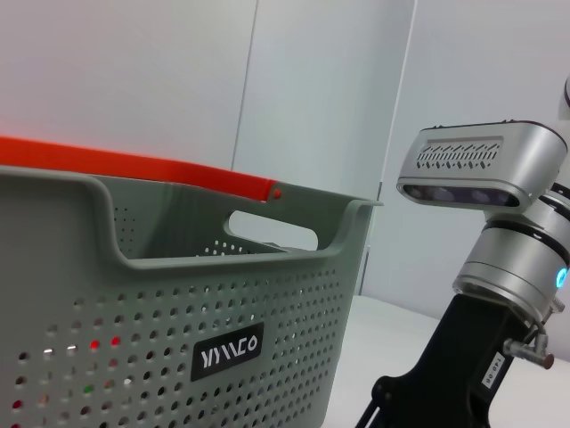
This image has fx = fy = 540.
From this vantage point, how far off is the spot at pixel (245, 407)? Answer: Somewhere near 330mm.
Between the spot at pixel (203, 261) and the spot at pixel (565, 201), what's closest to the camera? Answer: The spot at pixel (203, 261) is the nearer one.
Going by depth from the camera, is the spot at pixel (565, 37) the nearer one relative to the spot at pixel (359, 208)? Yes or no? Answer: No
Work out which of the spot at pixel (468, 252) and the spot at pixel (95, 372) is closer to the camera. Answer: The spot at pixel (95, 372) is closer to the camera.
